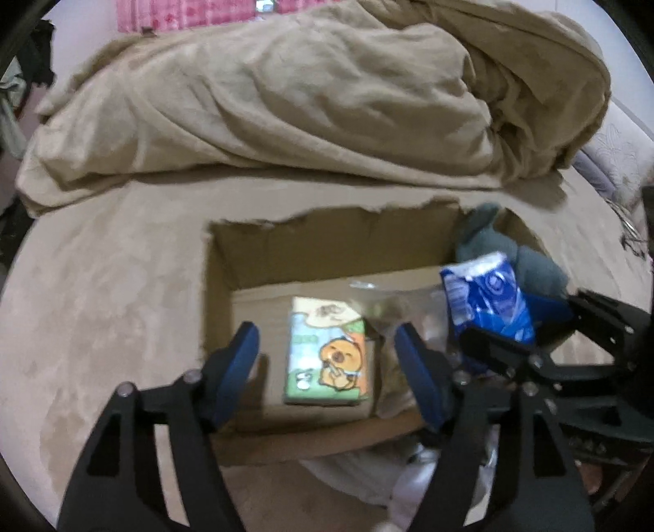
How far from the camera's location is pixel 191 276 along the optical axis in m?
0.192

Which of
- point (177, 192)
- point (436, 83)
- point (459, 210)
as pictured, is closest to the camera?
point (459, 210)

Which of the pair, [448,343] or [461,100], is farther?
[461,100]

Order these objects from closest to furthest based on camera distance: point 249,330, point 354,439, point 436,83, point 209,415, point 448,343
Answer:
point 209,415 → point 354,439 → point 249,330 → point 448,343 → point 436,83

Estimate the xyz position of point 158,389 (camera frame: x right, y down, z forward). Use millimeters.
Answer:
(-58, 44, 66)

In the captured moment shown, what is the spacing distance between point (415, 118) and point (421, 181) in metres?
0.083

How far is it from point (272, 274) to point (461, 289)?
12.6 centimetres

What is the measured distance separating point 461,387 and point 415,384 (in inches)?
0.85

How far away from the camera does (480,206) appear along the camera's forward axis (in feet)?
0.530

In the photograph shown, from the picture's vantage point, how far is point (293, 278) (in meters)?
0.183

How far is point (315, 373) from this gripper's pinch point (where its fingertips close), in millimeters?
24

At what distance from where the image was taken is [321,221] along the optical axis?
5.99 inches

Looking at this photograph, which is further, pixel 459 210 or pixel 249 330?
pixel 459 210

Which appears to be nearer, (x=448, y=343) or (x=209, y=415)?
(x=209, y=415)

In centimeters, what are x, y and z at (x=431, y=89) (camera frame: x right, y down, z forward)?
(11.5, -19.0, 20.4)

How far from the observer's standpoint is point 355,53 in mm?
207

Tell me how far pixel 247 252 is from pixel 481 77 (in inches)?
15.57

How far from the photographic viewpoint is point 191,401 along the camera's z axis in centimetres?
6.2

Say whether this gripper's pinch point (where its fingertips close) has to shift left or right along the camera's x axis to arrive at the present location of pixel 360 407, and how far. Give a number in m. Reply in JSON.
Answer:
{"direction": "right", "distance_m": 0.023}

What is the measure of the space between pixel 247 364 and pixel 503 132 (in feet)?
1.616

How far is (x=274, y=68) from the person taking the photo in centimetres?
20.6

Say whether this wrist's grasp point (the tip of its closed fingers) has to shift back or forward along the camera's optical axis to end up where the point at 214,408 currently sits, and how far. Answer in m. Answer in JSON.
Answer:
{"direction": "back", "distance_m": 0.066}

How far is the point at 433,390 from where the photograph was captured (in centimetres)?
7.0

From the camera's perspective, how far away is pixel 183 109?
21.1 centimetres

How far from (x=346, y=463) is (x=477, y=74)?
1.524 ft

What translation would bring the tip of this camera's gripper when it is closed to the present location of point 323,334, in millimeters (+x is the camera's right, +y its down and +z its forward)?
(-1, 5, 9)

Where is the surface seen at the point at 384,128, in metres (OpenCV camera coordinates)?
(0.065, -0.149, 0.240)
